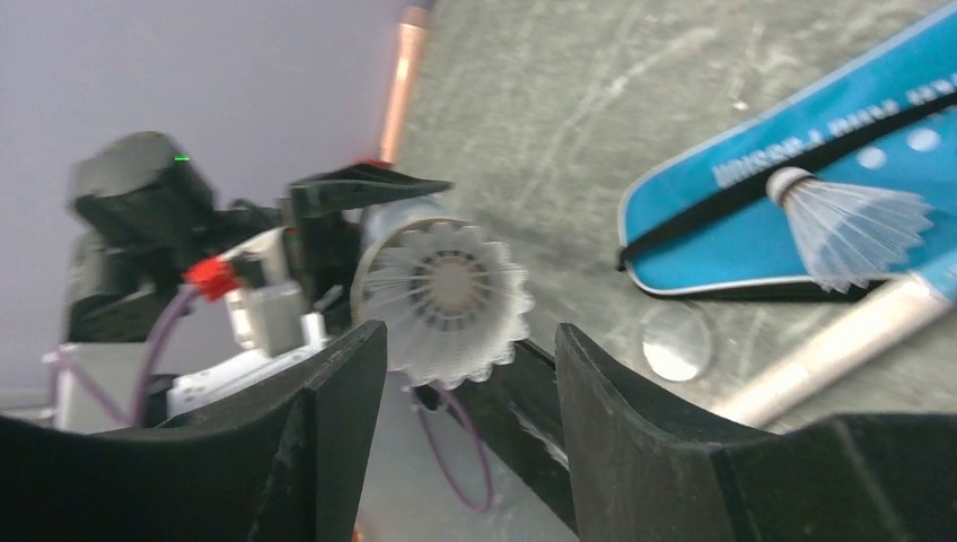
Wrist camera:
Prompt: where's the white tube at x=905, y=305 relative to the fingertips? xyz in mm, axes x right, y down, z forward
Response: [228, 1, 108]

Prompt: Could you work out the 3D offset from the gripper's fingertips to the white shuttlecock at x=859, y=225? Three numbers please, in mm, along the camera axes: x right, y down, z forward.
Response: [205, -42, 111]

